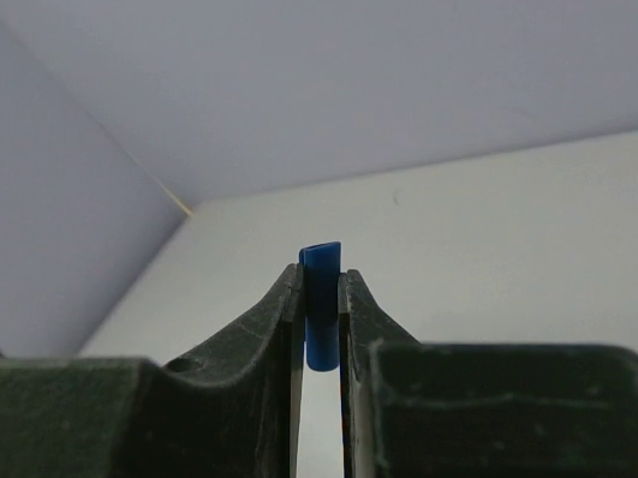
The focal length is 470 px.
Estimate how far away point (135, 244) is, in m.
0.899
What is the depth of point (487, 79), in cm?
52.7
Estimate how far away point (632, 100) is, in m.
0.483
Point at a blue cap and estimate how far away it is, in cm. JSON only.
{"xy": [322, 257], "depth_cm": 14.6}
